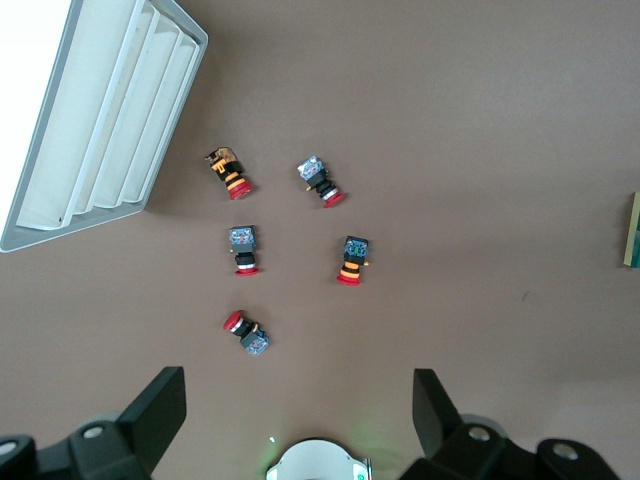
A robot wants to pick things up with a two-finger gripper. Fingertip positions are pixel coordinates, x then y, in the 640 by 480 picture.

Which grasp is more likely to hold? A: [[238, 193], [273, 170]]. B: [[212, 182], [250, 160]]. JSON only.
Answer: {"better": "B", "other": "finger_hits_object"}

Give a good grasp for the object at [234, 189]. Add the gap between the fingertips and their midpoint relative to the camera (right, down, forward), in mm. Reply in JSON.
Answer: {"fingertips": [[217, 181], [246, 163]], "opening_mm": 52, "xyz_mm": [-141, -111, 600]}

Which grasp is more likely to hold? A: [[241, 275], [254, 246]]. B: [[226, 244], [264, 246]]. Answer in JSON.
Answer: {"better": "B", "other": "finger_hits_object"}

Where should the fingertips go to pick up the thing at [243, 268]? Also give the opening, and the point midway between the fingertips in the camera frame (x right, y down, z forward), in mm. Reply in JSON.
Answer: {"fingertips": [[229, 250], [262, 249]], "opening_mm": 54, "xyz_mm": [-125, 9, 629]}

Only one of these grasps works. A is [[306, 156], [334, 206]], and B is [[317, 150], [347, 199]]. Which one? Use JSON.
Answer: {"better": "A", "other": "slips"}

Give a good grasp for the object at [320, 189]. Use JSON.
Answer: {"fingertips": [[307, 192], [334, 171]]}

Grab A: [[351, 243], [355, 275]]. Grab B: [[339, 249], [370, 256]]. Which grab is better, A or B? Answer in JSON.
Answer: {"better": "B", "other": "too_narrow"}

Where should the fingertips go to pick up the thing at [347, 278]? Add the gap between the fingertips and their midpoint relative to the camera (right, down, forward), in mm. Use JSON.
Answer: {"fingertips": [[337, 256], [370, 263]], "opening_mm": 55, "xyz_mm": [50, 25, 632]}

